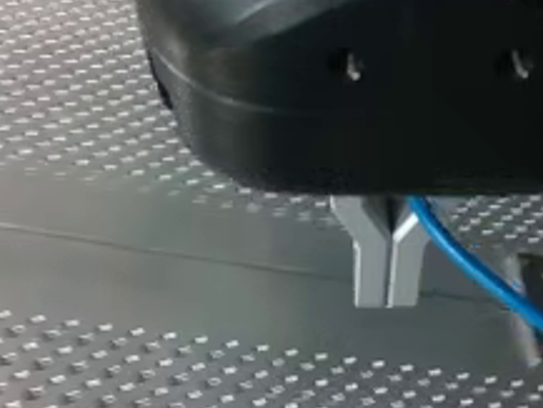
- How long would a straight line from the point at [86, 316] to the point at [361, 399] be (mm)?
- 183 mm.
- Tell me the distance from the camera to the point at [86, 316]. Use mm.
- 488 mm.
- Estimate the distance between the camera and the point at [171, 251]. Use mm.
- 535 mm.
